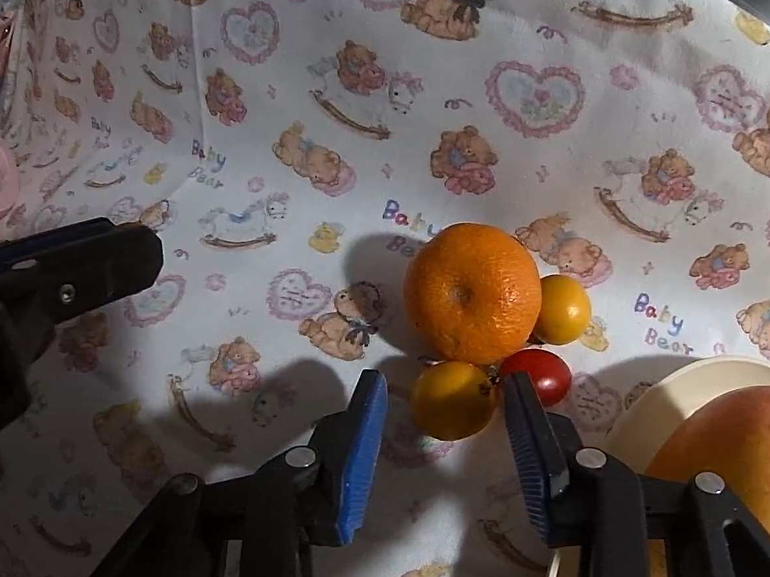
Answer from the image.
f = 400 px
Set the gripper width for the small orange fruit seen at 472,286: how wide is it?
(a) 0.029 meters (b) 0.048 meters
(b) 0.048 meters
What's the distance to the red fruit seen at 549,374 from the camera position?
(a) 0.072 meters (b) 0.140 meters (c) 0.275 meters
(b) 0.140 meters
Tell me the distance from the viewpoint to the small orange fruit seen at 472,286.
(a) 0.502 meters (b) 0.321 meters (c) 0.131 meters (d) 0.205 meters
(c) 0.131 meters
